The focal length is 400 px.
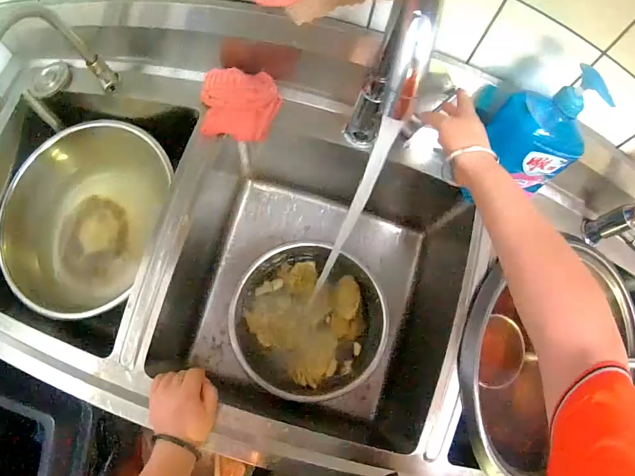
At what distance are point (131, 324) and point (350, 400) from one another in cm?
43.8

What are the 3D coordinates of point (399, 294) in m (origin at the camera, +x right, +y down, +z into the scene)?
(0.163, 0.109, 0.762)

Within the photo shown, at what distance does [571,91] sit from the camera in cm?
36.5

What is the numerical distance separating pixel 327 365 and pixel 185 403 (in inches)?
12.00

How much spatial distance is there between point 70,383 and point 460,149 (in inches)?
23.20

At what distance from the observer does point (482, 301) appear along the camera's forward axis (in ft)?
1.725

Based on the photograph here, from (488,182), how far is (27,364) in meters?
0.646

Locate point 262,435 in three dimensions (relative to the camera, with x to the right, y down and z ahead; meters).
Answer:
(-0.068, 0.254, 0.459)

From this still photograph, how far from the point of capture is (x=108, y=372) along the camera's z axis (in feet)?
1.543

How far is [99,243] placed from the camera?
2.373ft

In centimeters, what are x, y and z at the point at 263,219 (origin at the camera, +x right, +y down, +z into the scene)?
(-10.9, -3.7, 79.2)

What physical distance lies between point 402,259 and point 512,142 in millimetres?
376

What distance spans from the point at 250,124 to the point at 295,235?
0.274 m

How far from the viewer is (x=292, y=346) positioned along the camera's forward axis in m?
0.681

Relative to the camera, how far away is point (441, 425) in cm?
49.4

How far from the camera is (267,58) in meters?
0.551

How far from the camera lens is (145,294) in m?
0.496

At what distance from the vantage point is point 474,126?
1.299 ft
